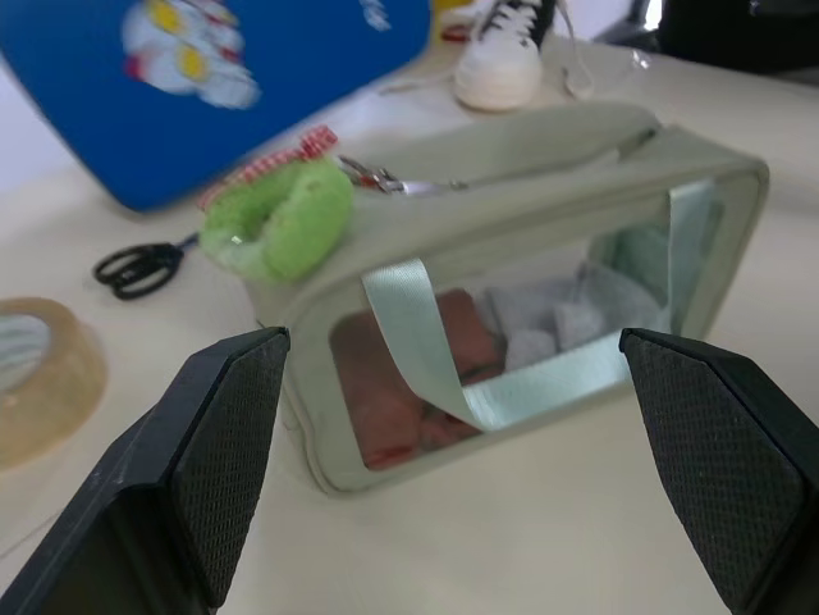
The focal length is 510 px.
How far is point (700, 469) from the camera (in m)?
0.076
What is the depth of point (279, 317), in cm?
18.5
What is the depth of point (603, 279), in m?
0.295
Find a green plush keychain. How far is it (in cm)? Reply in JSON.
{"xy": [274, 227], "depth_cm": 17.3}
